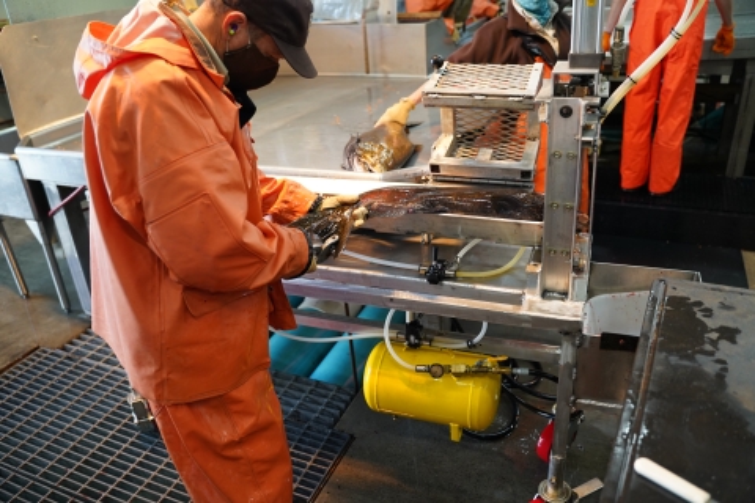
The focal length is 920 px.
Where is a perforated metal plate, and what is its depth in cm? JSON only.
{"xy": [483, 85], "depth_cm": 259.9}
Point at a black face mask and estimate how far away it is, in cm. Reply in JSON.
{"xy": [249, 68], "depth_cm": 234.1}
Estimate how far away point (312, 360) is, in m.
3.805
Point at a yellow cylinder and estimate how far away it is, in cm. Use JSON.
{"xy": [430, 390], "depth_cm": 291.4}
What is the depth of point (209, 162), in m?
2.108
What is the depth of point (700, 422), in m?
1.716
